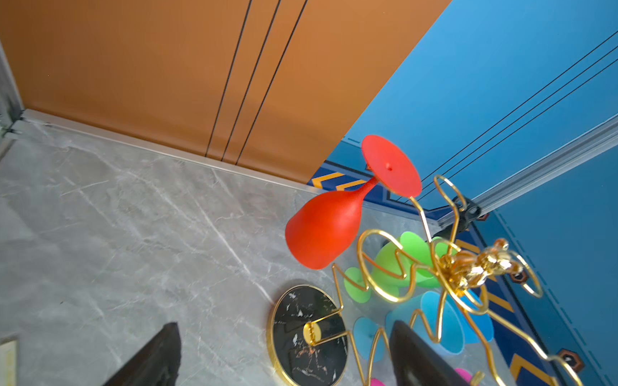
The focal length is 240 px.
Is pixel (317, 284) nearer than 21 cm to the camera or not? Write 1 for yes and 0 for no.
0
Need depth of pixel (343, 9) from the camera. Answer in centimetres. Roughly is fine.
approximately 37 cm
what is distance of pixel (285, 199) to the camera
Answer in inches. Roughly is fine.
approximately 23 in
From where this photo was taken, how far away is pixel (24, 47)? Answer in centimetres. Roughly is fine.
approximately 33 cm
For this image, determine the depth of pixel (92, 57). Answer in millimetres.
approximately 358 mm
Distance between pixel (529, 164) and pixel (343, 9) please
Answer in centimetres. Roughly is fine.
approximately 72 cm
